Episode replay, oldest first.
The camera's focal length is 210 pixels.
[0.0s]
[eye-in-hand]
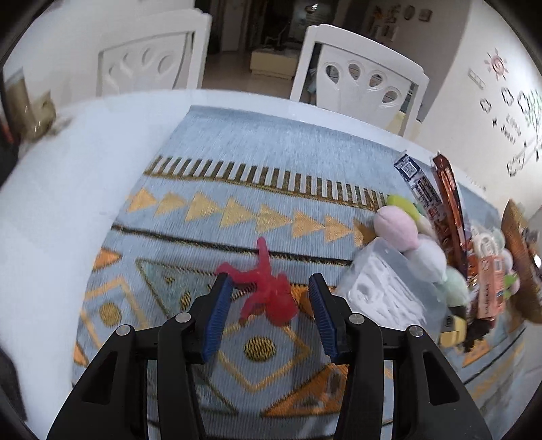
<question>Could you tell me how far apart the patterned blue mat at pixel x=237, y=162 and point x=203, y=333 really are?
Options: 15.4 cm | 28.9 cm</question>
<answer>15.4 cm</answer>
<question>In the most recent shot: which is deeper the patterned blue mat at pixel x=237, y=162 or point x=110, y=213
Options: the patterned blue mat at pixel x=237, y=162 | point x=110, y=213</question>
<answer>the patterned blue mat at pixel x=237, y=162</answer>
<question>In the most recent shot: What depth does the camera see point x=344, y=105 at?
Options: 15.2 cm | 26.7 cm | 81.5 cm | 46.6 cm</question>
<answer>46.6 cm</answer>
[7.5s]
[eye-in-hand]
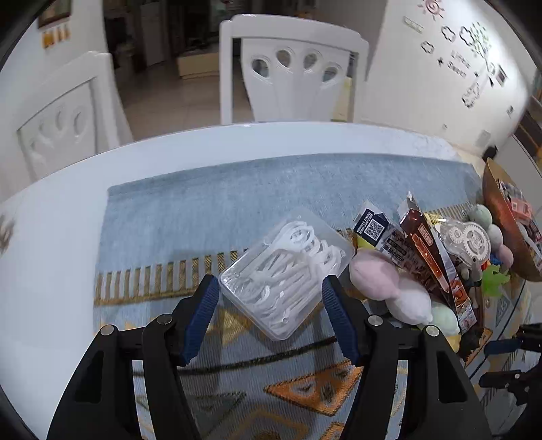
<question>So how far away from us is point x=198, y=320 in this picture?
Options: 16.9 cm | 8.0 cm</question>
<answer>8.0 cm</answer>
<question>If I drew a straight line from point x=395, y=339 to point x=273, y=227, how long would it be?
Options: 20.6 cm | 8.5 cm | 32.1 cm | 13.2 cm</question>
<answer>13.2 cm</answer>
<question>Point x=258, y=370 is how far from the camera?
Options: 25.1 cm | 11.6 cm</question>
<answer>11.6 cm</answer>
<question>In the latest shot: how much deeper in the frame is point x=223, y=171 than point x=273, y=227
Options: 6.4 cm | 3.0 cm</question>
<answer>3.0 cm</answer>
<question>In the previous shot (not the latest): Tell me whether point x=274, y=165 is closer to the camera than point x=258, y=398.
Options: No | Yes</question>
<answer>No</answer>
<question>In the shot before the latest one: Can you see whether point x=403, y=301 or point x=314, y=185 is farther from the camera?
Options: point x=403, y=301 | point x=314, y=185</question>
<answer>point x=314, y=185</answer>
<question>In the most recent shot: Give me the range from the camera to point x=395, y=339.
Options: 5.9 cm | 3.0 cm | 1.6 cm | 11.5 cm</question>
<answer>5.9 cm</answer>
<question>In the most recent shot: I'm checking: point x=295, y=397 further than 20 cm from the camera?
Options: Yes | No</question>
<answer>No</answer>
